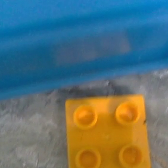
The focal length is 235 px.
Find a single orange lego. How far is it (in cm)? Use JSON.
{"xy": [108, 137], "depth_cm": 9.1}
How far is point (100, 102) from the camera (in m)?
0.093
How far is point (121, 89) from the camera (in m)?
0.103
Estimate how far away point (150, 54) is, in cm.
7.1
